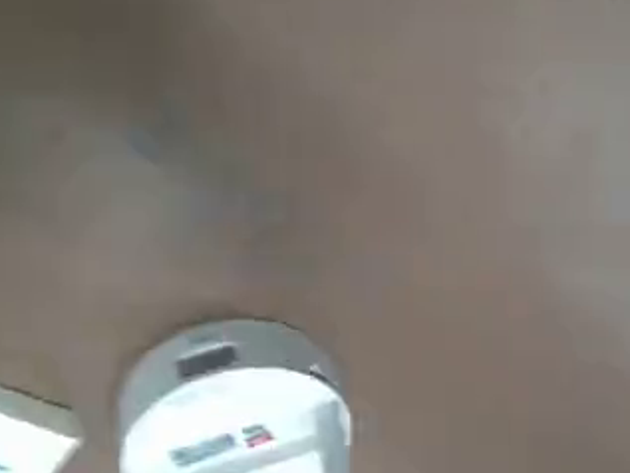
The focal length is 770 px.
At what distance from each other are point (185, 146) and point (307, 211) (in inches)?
2.53

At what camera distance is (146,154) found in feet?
1.045

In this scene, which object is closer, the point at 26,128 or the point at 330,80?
the point at 26,128

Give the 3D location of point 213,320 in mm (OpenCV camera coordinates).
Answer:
(-49, 41, 374)

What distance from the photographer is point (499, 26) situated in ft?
1.078

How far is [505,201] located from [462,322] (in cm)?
7.6

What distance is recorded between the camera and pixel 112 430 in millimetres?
397

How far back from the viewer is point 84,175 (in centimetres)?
31.6

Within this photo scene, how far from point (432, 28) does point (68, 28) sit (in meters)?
0.140

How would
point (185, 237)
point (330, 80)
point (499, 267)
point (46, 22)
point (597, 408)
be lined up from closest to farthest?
1. point (46, 22)
2. point (330, 80)
3. point (185, 237)
4. point (499, 267)
5. point (597, 408)

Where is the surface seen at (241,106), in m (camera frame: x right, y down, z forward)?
(-0.030, -0.052, 0.318)

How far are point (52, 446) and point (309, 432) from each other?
0.415 feet

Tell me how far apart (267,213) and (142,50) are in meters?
0.090

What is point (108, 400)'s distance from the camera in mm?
385

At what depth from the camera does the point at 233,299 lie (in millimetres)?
370

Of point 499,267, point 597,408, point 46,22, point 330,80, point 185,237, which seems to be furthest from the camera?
point 597,408

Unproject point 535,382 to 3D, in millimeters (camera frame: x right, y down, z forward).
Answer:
(136, 90, 464)

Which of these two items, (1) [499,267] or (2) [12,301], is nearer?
(2) [12,301]

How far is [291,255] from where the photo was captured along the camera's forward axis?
36.5 centimetres

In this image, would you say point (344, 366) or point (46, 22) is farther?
point (344, 366)

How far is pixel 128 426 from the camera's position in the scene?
0.359 m

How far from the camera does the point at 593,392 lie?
1.587 feet

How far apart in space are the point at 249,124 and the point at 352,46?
52mm
